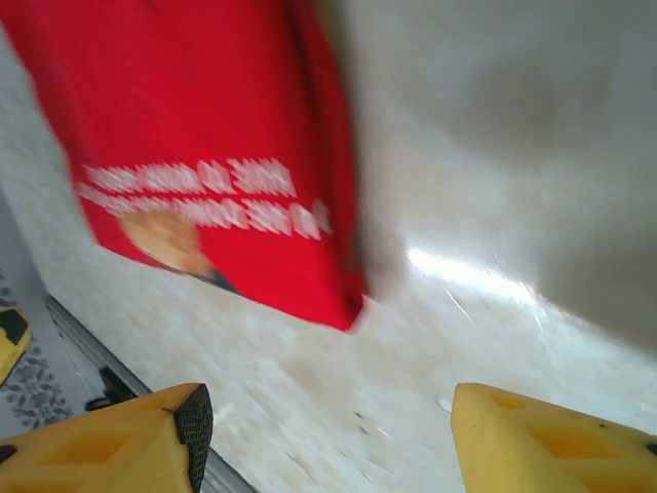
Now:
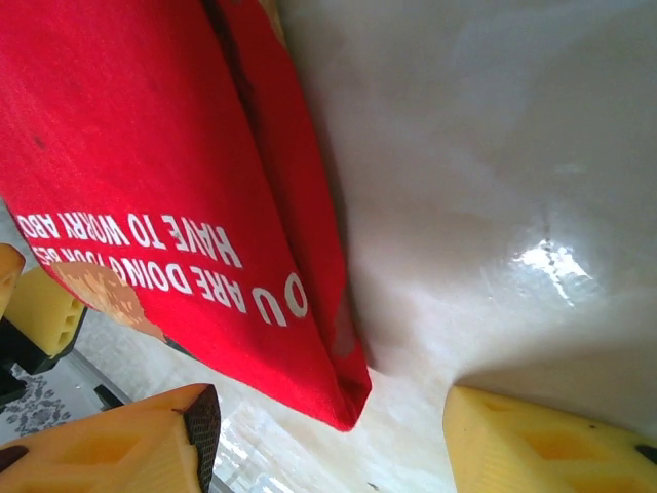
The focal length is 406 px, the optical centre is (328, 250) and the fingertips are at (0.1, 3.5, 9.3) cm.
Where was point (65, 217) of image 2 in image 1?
[147, 171]
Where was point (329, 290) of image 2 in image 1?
[346, 225]
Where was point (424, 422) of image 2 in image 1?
[403, 339]
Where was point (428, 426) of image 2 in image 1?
[406, 343]
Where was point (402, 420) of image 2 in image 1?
[386, 340]
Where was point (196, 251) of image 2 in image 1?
[254, 187]
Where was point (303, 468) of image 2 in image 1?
[298, 413]
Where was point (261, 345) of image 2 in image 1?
[297, 263]
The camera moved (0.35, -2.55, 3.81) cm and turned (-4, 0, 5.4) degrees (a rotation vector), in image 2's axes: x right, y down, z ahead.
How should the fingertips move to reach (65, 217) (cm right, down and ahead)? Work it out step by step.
Same point in image 1: (147, 171)
Lens distortion: small
Without the rotation = (147, 171) rotated by (4, 0, -5.4) degrees = (136, 159)
Disparity in x = 136 - 65 = 71 px
Pixels from centre = 136 - 328 = -192 px
Depth = (focal length * move right - pixels from centre * move ahead) / disparity = (406 * 0.35 - (-192) * 3.81) / 71 = (142.1 - (-731.52)) / 71 = 873.62 / 71 = 12.3 cm
Right of the camera = (x - centre x) * depth / focal length = (65 - 328) * 12.3 / 406 = -8.0 cm
Down from the camera = (y - centre y) * depth / focal length = (217 - 250) * 12.3 / 406 = -1.0 cm
From the fingertips = (right, down, depth) - fingertips = (-8.0, -1.0, 12.3) - (0.1, 3.5, 9.3) = (-8.1, -4.5, 3.0) cm
If I closed now, would that point be between the fingertips? no
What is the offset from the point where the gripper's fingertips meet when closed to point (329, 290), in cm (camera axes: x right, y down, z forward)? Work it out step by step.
Same point in image 1: (346, 225)
Lens distortion: small
Without the rotation = (346, 225) rotated by (4, 0, -5.4) degrees = (342, 195)
Disparity in y = 195 - 290 = -95 px
Pixels from centre = 195 - 250 = -55 px
Depth = (focal length * move down - pixels from centre * move ahead) / disparity = (406 * (-2.55) - (-55) * 3.81) / (-95) = (-1035.3 - (-209.55)) / (-95) = -825.75 / (-95) = 8.7 cm
Right of the camera = (x - centre x) * depth / focal length = (329 - 328) * 8.7 / 406 = 0.0 cm
Down from the camera = (y - centre y) * depth / focal length = (290 - 250) * 8.7 / 406 = 0.9 cm
From the fingertips = (right, down, depth) - fingertips = (0.0, 0.9, 8.7) - (0.1, 3.5, 9.3) = (-0.1, -2.6, -0.6) cm
If I closed now, would that point be between the fingertips? no
